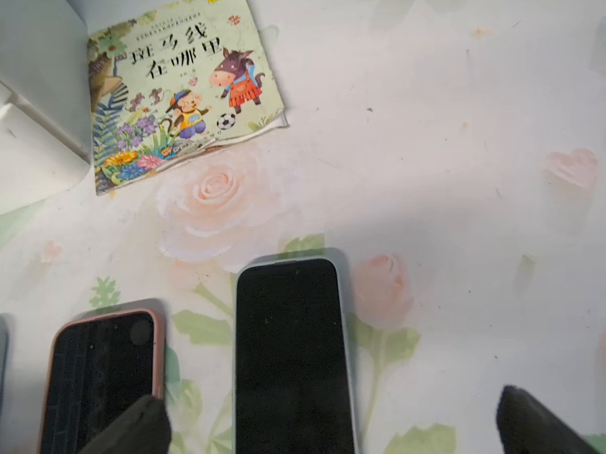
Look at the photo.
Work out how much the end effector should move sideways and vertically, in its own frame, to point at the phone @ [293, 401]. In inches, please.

0.8 in left, 4.2 in down

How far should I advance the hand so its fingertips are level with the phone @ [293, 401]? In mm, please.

About 80 mm

